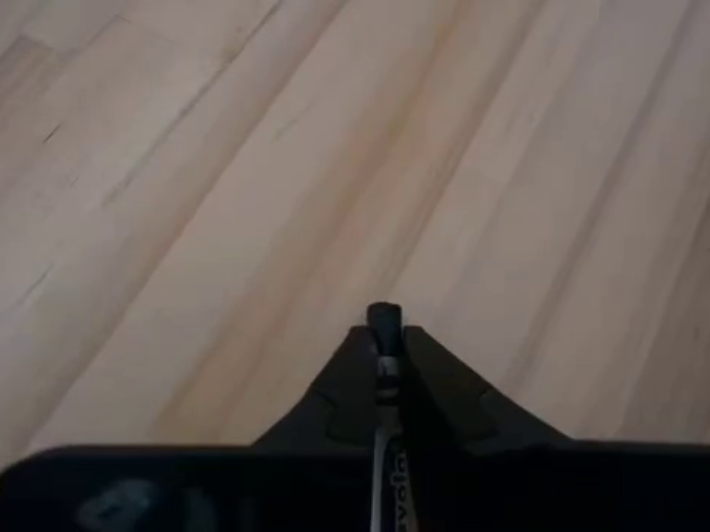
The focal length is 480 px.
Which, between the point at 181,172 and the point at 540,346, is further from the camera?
the point at 181,172

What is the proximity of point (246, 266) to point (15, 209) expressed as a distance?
0.07 m

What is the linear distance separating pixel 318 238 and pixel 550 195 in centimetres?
5.7

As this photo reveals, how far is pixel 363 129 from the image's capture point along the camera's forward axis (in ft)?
0.42

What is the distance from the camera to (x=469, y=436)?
6.1cm

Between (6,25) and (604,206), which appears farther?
(6,25)

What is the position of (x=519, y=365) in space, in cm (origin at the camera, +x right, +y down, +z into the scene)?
(3.6, 2.2, 10.4)

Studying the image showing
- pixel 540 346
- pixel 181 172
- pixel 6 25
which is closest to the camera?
pixel 540 346

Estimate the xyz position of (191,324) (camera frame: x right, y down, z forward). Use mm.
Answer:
(-38, 14, 111)

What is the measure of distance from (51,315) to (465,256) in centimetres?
10.1

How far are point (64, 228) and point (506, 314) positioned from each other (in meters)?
0.11

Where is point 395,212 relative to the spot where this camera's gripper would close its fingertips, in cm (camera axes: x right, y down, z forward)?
(0.3, -3.3, 0.9)

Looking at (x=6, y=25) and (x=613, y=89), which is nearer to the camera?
(x=613, y=89)

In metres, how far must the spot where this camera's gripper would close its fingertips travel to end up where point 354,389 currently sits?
0.04

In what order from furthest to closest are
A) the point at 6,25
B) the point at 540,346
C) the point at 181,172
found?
1. the point at 6,25
2. the point at 181,172
3. the point at 540,346

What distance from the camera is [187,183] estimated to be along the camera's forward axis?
0.407 ft

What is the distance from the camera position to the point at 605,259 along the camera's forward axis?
0.11m

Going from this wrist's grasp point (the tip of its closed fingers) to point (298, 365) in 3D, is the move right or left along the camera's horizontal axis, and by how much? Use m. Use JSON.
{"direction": "left", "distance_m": 0.020}

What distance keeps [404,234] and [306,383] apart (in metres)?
0.04

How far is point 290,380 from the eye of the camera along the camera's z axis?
0.11 meters

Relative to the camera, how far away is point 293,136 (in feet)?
0.42

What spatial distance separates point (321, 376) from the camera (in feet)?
0.26

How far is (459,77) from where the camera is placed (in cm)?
13.1

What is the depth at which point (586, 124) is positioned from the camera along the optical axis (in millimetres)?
124

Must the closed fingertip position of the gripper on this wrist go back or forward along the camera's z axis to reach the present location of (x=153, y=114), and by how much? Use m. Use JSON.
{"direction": "forward", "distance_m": 0.023}

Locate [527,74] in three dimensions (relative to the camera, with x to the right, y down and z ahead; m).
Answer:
(0.046, -0.051, 0.130)

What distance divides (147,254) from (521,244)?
91 mm
